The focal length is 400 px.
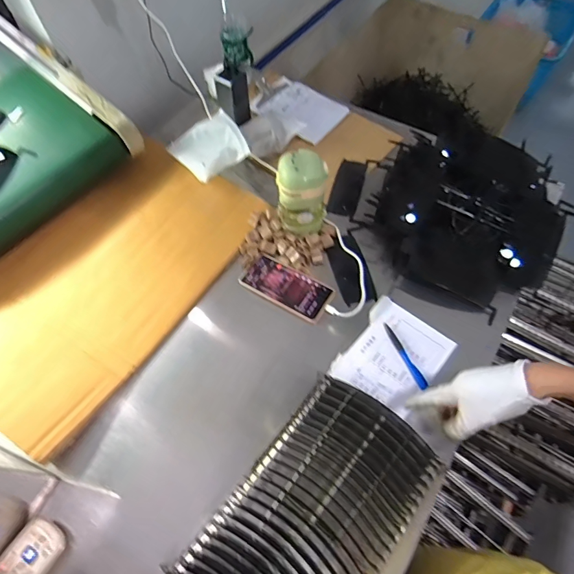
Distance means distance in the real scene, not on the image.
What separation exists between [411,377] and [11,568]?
59.0cm

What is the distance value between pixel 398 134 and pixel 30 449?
0.920m

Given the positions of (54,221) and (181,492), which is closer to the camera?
(181,492)

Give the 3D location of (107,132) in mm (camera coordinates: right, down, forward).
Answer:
(-346, -299, 764)

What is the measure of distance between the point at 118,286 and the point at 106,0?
2.287ft

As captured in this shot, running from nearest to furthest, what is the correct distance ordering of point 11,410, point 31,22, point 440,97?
point 11,410 → point 31,22 → point 440,97

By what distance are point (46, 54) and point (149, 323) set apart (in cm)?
59.6

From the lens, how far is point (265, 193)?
43.05 inches

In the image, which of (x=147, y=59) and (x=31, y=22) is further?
(x=147, y=59)

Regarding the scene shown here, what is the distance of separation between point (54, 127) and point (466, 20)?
66.88 inches

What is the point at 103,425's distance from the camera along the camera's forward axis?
0.596 metres

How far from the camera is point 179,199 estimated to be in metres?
0.799

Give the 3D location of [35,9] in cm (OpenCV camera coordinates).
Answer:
(-50.8, -56.1, 79.9)

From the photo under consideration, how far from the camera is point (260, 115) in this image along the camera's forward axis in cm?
94.3

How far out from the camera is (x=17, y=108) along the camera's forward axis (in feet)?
2.453

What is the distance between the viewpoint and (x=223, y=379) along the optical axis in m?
0.650

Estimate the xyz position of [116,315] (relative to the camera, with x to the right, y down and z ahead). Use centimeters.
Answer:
(-29.7, 5.0, 69.0)

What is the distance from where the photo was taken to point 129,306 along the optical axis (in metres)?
0.707

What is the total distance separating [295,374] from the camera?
659 mm

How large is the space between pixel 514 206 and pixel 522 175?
0.121m

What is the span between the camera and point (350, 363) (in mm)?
630

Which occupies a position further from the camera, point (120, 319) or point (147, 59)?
point (147, 59)

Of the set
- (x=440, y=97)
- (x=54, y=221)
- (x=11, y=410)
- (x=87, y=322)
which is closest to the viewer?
(x=11, y=410)
